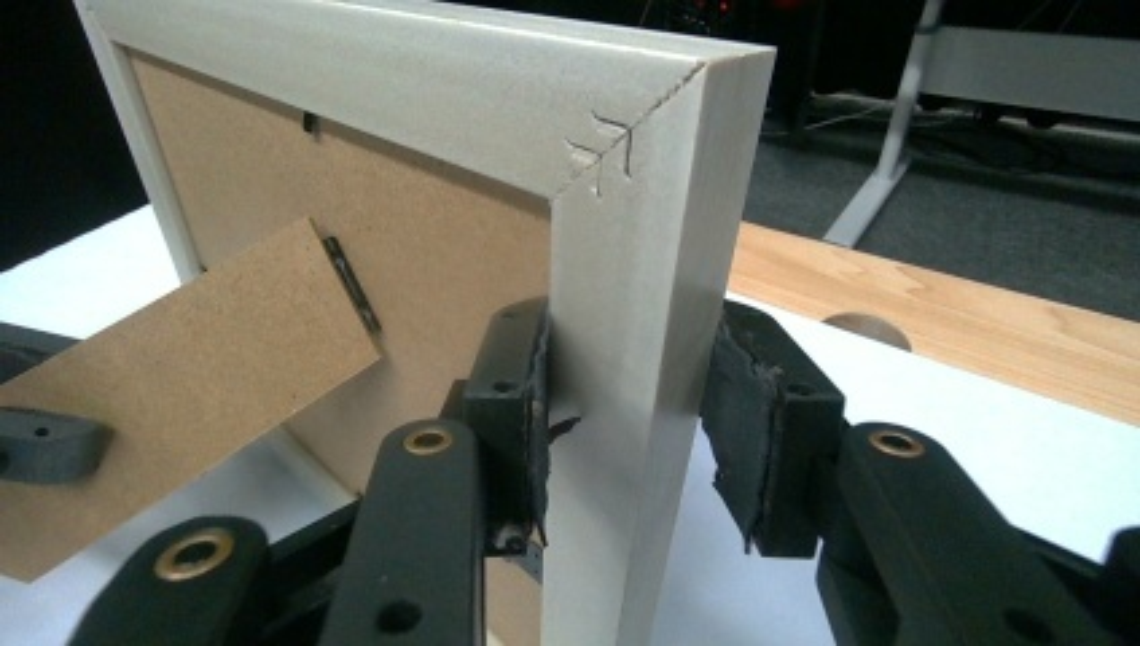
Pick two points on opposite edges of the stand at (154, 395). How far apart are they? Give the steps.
Actual span ≈ 5.1 cm
Opposite edges: (114, 327), (201, 473)
Span in the image = √((201 − 114)² + (473 − 327)²) = 170 px
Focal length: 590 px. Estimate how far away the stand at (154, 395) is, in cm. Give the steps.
Distance = focal length × actual span / span in the image = 590 × 5.1 / 170 = 17.7 cm
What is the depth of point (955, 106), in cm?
168.3
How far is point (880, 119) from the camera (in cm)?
172.5
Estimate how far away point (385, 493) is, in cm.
6.0
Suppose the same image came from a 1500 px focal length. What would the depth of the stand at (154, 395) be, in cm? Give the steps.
Distance = focal length × actual span / span in the image = 1500 × 5.1 / 170 = 45.0 cm
